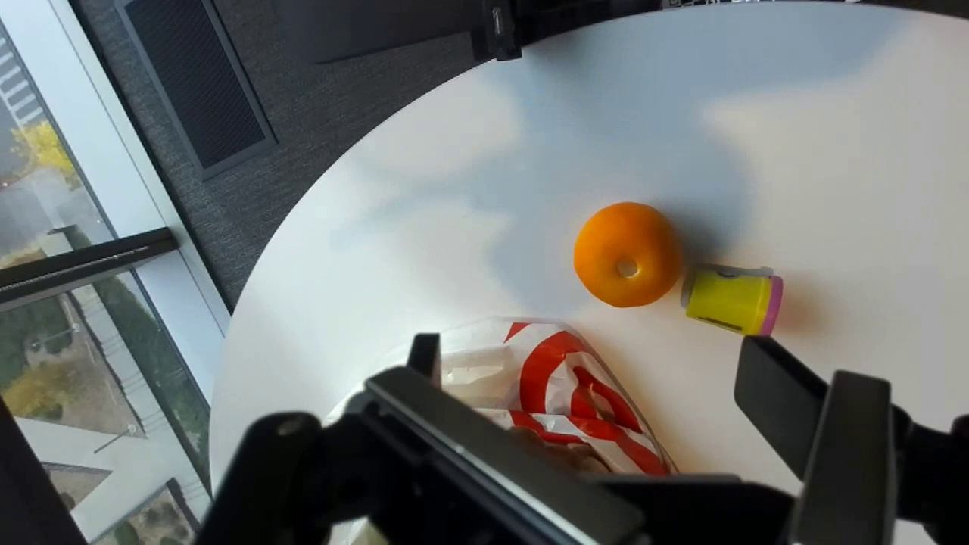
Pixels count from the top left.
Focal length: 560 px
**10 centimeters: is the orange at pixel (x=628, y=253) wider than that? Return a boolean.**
false

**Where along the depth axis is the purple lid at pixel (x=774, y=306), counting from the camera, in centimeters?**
Depth: 36 centimeters.

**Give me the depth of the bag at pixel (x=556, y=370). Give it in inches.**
Roughly 16 inches from the viewpoint.

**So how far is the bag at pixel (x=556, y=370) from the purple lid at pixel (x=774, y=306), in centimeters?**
I get 15 centimeters.

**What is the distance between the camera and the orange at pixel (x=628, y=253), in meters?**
The depth is 0.38 meters.

